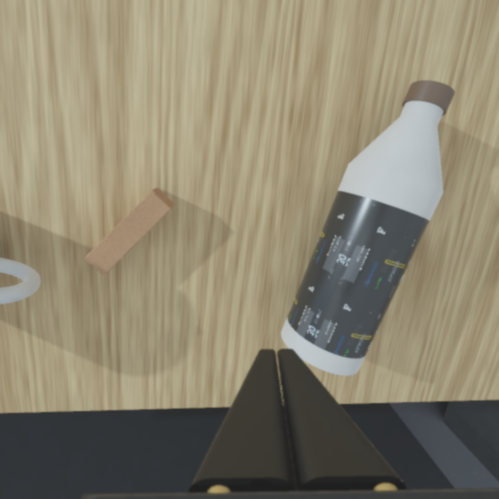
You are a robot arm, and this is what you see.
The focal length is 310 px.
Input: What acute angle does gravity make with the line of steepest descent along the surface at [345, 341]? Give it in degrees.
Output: 84
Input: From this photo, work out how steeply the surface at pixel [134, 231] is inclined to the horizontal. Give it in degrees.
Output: 0
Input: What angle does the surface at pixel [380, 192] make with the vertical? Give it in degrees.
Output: 53
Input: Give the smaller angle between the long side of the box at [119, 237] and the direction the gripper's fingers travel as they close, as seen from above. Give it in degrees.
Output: 42
